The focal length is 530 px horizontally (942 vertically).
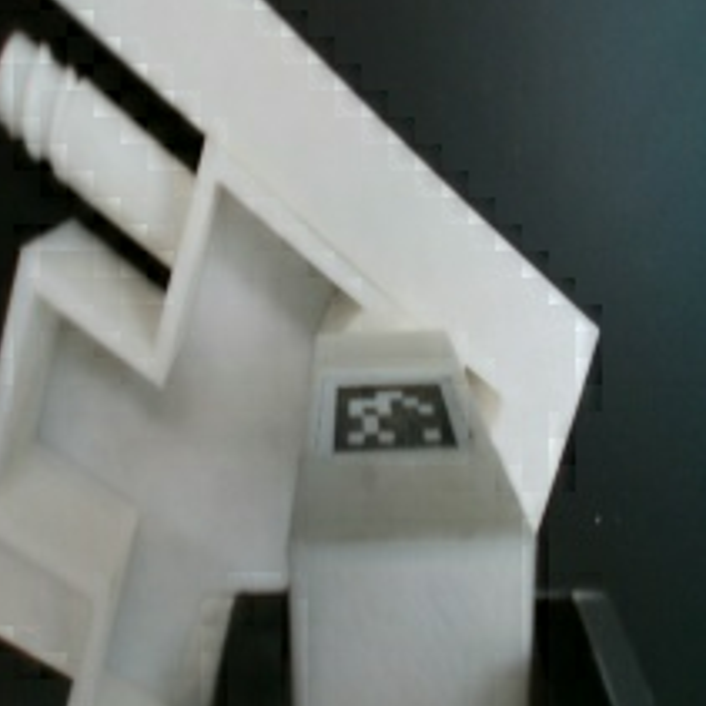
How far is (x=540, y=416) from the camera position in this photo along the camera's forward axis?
0.139 metres

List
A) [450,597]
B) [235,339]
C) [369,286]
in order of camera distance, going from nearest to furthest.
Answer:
[450,597], [369,286], [235,339]

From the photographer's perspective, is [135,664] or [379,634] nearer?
[379,634]

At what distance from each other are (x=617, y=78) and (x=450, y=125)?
5.2 centimetres

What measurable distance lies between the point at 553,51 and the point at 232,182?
0.097 metres

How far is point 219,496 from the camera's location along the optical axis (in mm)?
162

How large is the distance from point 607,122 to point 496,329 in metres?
0.060

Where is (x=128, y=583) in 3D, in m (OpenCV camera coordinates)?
(-0.068, 0.039, 0.163)

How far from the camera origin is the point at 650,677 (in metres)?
0.192

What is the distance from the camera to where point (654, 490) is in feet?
0.591

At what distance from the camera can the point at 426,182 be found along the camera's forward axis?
0.126m

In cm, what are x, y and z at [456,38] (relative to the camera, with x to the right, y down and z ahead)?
(3.0, -5.1, 15.1)

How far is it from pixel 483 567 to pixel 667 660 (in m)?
0.166

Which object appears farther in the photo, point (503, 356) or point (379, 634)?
point (503, 356)

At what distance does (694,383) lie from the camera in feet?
0.577

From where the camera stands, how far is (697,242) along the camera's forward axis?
6.65 inches

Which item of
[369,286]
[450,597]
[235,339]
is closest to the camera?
[450,597]

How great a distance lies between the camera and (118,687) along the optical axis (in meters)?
0.165

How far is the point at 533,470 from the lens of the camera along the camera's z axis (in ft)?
0.464

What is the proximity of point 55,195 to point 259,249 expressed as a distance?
0.180 ft

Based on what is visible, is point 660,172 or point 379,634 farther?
point 660,172

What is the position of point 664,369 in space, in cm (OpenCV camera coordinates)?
(10.4, 0.3, 17.4)

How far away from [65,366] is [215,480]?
4.5 centimetres
